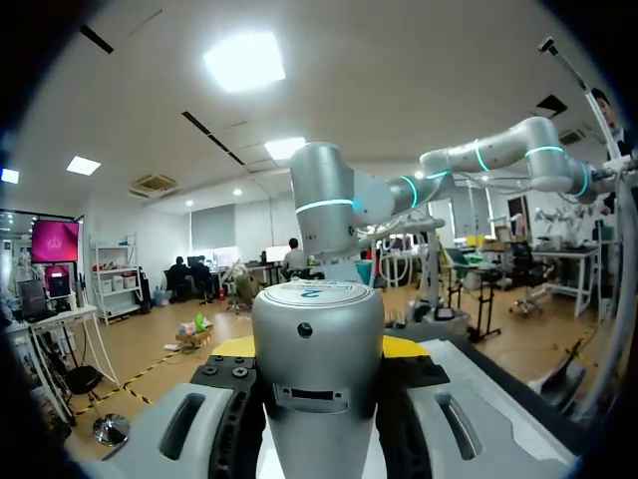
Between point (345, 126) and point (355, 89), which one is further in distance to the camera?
point (345, 126)

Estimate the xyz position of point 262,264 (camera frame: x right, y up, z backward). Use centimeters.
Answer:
(-143.8, -41.2, -479.1)

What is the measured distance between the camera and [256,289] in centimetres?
346.3

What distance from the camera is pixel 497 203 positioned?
353.2 cm

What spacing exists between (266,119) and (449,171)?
2.31 meters

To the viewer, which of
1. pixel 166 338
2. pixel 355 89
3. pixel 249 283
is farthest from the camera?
pixel 249 283

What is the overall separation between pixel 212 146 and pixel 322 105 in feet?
5.36

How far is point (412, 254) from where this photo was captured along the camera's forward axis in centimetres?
435.3

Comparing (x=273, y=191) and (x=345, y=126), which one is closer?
(x=345, y=126)

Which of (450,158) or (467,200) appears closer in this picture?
(450,158)

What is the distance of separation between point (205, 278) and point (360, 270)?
13.904ft

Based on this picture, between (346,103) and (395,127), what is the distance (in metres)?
0.93

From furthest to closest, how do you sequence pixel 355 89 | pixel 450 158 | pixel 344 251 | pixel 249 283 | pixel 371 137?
pixel 249 283 > pixel 371 137 > pixel 355 89 > pixel 450 158 > pixel 344 251

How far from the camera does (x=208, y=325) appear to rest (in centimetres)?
227.0

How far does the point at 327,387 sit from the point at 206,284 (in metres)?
5.33

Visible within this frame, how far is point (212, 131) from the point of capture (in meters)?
2.09

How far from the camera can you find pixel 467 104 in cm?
169.0

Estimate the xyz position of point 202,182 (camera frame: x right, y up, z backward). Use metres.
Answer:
(-2.481, 1.335, -3.665)

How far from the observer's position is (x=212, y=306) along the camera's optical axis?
12.918 ft

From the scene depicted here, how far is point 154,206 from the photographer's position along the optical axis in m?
3.75

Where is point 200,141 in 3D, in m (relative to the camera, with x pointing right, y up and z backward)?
(-1.656, 1.426, -2.222)

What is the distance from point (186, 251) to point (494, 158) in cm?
621.6

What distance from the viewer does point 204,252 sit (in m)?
4.84
